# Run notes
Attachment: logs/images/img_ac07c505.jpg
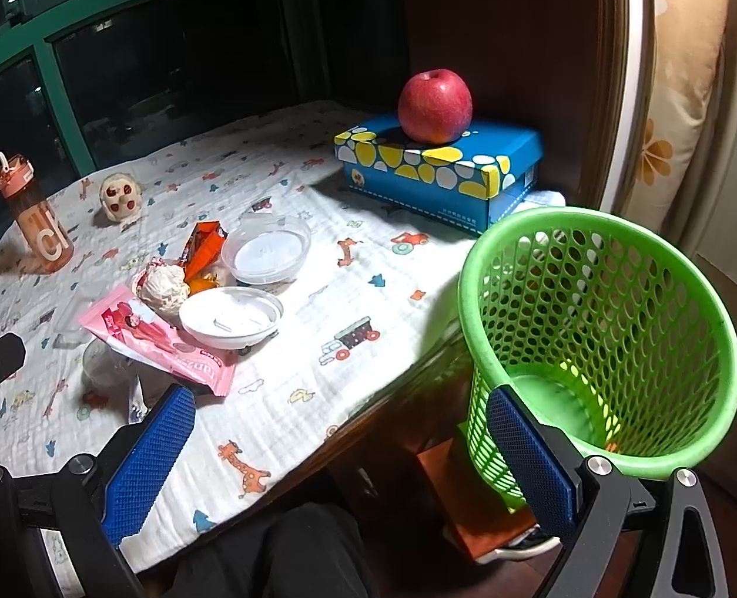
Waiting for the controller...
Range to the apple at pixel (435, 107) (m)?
roughly 0.332 m
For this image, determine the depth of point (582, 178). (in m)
roughly 0.382 m
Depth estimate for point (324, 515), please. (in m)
roughly 0.361 m
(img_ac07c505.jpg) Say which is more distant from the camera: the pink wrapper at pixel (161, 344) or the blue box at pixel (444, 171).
the blue box
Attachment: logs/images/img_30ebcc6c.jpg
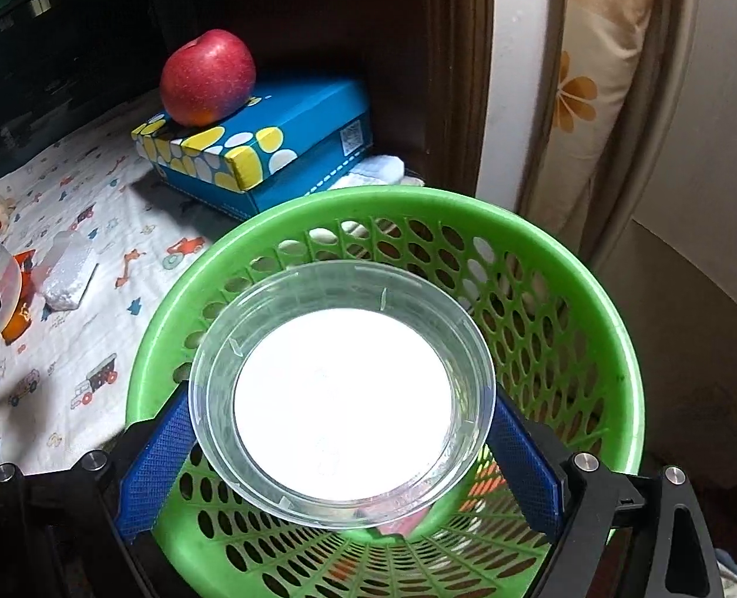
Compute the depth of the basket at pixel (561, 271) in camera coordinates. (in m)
roughly 0.197 m
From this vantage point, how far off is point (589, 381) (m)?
roughly 0.178 m
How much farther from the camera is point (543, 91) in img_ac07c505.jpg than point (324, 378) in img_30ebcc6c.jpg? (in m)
0.232 m
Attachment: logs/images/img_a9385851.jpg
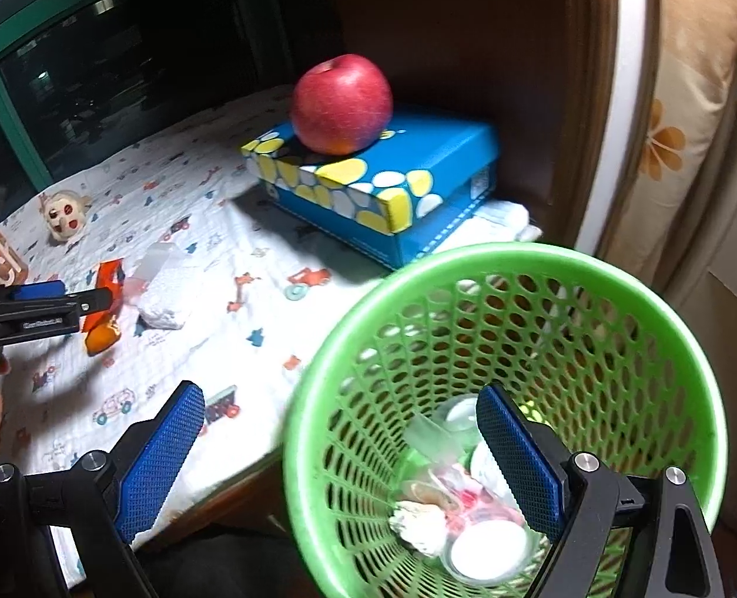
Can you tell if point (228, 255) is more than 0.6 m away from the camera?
no
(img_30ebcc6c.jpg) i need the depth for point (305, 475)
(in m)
roughly 0.100 m
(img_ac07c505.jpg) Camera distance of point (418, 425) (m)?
roughly 0.430 m
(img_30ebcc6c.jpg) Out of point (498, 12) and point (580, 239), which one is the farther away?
point (580, 239)
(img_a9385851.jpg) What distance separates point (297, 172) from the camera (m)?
roughly 0.298 m
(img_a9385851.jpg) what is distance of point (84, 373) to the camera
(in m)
roughly 0.288 m
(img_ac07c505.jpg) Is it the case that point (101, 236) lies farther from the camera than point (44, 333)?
yes
